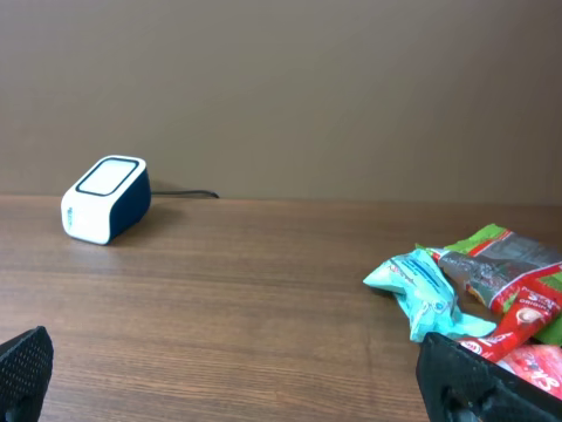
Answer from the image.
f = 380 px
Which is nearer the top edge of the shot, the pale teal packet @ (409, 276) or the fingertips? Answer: the pale teal packet @ (409, 276)
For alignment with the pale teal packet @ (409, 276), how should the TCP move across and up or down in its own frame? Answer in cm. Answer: 16.4 centimetres right / 13.6 centimetres down
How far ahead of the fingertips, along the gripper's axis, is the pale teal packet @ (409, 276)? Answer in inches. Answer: ~9.1 inches
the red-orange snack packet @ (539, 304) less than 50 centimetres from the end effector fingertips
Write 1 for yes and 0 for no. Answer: 1
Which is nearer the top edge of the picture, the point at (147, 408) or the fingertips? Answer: the fingertips
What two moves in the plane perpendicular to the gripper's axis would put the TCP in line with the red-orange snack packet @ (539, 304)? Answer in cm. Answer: 25.7 centimetres right / 13.5 centimetres down
